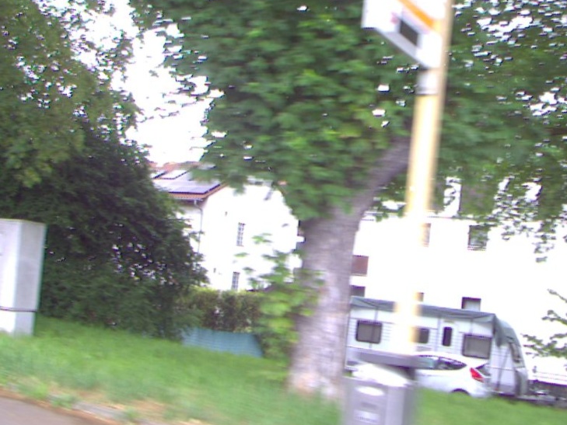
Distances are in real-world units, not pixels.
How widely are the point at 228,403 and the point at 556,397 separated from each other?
19.3m

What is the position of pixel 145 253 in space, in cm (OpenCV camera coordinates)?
(-318, 93, 1799)

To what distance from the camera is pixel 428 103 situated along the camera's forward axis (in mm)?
4722

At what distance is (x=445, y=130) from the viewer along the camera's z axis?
7.31 meters

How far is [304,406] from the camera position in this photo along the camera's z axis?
6621mm

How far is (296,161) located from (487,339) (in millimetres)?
16281

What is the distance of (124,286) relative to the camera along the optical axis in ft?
58.7

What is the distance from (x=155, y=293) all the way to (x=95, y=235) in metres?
2.09

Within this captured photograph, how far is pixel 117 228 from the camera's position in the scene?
67.9ft

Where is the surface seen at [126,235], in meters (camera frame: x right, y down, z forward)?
(-3.51, 0.51, 17.62)

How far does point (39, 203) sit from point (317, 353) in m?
10.8

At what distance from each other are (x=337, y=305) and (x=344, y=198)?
1033 millimetres

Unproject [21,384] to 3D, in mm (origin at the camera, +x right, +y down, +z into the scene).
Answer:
(-2292, 1456, 6816)

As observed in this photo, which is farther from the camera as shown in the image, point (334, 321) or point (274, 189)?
point (334, 321)

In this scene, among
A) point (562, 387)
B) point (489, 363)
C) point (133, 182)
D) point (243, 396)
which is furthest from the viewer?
point (562, 387)

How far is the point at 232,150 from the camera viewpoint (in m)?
7.51

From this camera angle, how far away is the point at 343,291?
7.45 m

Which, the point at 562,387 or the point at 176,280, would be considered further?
the point at 562,387

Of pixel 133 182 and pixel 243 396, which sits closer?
pixel 243 396

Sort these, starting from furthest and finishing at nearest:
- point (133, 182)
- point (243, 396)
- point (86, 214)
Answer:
point (133, 182) > point (86, 214) > point (243, 396)

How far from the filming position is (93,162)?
1810 centimetres

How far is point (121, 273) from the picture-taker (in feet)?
59.6

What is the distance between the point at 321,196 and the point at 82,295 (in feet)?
35.0
